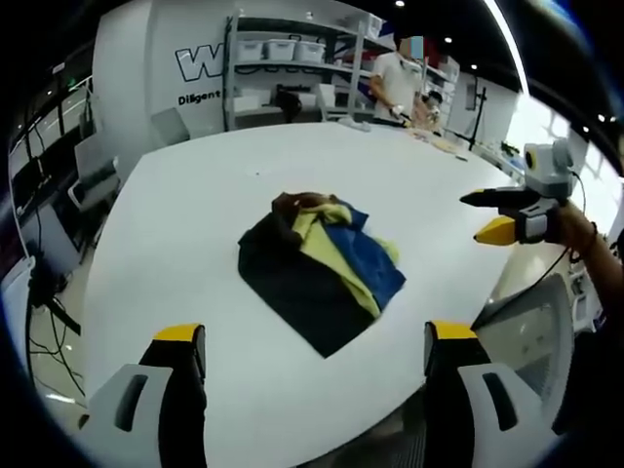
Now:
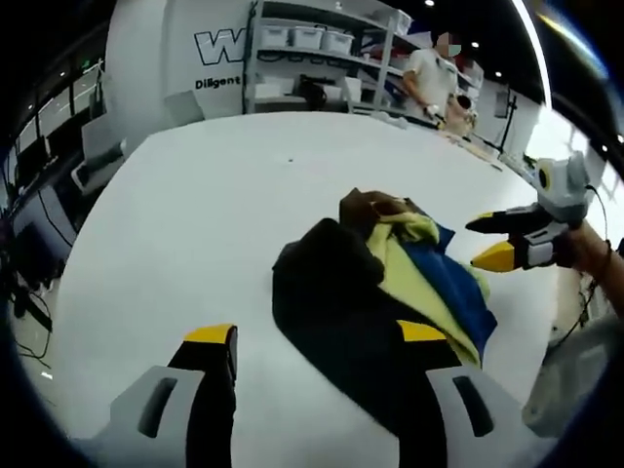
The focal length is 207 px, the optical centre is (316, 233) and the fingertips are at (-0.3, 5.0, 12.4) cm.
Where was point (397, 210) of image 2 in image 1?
[316, 203]
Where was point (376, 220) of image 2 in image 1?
[299, 211]
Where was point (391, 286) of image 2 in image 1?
[311, 252]
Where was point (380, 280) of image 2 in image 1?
[298, 248]
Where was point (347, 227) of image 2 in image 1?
[277, 217]
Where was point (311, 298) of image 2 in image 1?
[261, 261]
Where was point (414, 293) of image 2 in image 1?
[326, 256]
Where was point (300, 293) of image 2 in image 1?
[254, 258]
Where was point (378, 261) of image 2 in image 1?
[298, 236]
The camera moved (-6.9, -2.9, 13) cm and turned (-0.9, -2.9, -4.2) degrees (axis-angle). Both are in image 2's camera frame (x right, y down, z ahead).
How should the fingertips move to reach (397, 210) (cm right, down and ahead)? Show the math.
In image 1: (316, 203)
Lens distortion: too large to triangulate
Depth ≈ 23.1 cm
Right of the camera ≈ 9.6 cm
Down from the camera ≈ -2.8 cm
From the fingertips = (right, down, depth) - fingertips = (9.6, -2.8, 23.1) - (-0.3, 5.0, 12.4) = (9.9, -7.8, 10.7) cm
Would the fingertips close on that exact spot? no
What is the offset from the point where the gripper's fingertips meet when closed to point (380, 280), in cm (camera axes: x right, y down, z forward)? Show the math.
In image 1: (298, 248)
Lens distortion: small
With the camera's turn undone = (298, 248) rotated by (0.9, 2.9, 4.2) degrees = (308, 244)
Shift in x = 308 - 380 = -72 px
Pixels from centre = 308 - 316 = -8 px
Depth = (focal length * move right - pixels from centre * move ahead) / shift = (207 * (-6.9) - (-8) * 13) / (-72) = (-1428.3 - (-104)) / (-72) = -1324.3 / (-72) = 18.4 cm
Right of the camera ≈ 6.1 cm
Down from the camera ≈ 4.4 cm
From the fingertips = (right, down, depth) - fingertips = (6.1, 4.4, 18.4) - (-0.3, 5.0, 12.4) = (6.4, -0.6, 6.0) cm
Would the fingertips close on that exact spot? no
